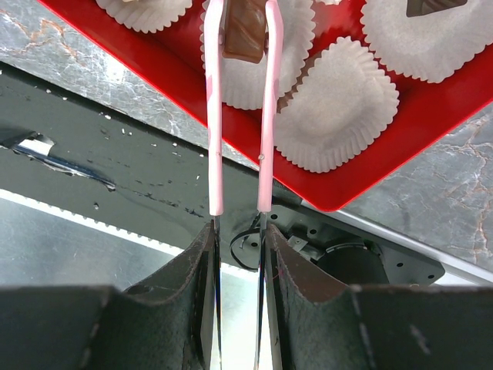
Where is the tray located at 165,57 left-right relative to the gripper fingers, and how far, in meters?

left 0.045 meters

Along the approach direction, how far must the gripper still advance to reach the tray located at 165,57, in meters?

~0.095 meters

